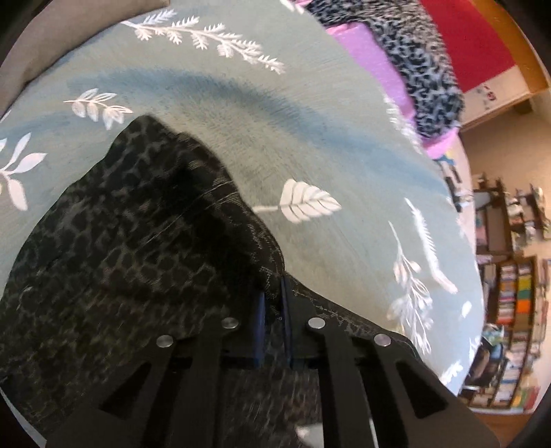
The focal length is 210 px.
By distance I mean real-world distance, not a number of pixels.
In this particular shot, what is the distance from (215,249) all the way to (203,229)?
0.014 m

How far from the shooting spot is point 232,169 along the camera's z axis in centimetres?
16.2

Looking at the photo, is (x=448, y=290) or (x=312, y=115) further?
(x=448, y=290)

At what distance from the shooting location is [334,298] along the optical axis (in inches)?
8.88

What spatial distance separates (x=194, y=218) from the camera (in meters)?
0.124

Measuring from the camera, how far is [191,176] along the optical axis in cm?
12.1

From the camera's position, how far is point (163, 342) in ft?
0.206

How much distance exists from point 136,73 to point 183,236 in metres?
0.163

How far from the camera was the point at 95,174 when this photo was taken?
103 mm

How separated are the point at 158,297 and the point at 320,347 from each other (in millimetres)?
101

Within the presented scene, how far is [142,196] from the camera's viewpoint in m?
0.115

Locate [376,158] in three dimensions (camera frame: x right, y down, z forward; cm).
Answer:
(16.5, -11.0, 29.3)

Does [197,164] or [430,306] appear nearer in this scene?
[197,164]

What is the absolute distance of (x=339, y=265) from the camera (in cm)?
23.5

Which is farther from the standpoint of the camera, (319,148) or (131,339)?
(319,148)

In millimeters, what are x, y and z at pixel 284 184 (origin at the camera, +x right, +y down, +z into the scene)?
(12, -40, 190)

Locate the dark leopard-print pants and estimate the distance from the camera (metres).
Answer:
[137, 248], 0.112 metres

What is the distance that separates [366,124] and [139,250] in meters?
0.337
